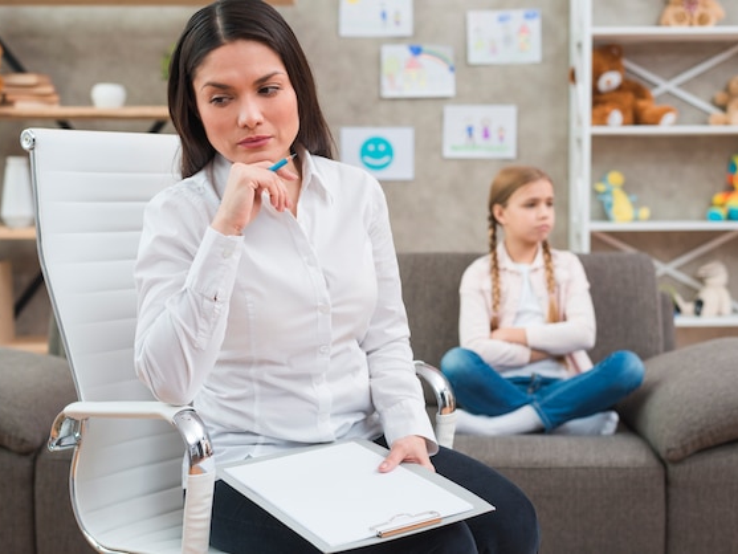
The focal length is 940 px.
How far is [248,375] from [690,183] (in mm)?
3153

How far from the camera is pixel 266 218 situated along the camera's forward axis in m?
1.37

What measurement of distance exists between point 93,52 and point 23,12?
33cm

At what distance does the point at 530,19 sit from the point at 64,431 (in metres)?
3.13

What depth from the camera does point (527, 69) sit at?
4032 millimetres

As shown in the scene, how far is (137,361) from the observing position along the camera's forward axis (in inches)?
49.8

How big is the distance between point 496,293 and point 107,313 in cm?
118

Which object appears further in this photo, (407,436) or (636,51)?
(636,51)

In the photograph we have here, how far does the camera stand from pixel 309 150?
1.49 meters

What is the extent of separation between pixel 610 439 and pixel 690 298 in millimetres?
2151

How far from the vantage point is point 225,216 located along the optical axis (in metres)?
1.24

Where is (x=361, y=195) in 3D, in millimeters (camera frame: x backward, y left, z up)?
(-1492, 13, 129)

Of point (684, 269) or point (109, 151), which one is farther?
point (684, 269)

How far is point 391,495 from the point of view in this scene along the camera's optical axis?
3.87ft

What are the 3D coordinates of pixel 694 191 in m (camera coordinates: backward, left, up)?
(-4.05, -1.40, 0.37)

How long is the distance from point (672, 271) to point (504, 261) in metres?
1.79

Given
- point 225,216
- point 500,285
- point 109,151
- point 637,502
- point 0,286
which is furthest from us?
point 0,286

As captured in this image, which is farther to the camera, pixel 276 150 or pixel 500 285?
pixel 500 285

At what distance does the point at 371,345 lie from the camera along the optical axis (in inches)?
59.1

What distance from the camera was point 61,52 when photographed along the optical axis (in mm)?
4031

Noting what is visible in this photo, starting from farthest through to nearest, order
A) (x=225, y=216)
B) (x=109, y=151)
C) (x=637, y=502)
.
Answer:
(x=637, y=502) > (x=109, y=151) > (x=225, y=216)

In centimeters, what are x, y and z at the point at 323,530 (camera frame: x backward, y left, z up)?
(-108, 5, -29)

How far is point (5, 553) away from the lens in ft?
6.58
